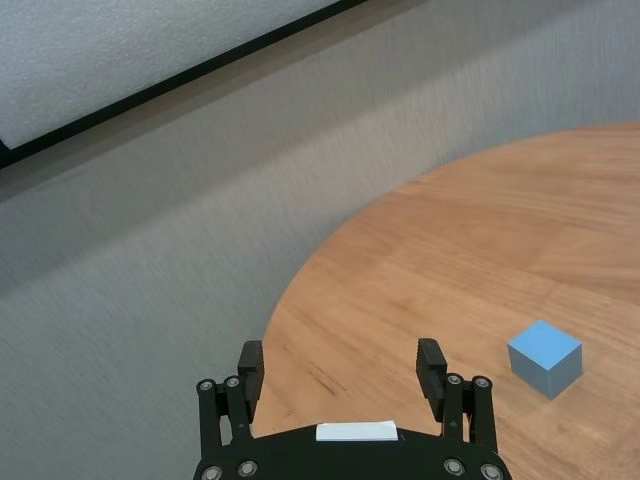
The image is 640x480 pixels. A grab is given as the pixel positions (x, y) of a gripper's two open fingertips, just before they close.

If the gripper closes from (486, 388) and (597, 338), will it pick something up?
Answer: Yes

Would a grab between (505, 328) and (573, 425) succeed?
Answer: Yes

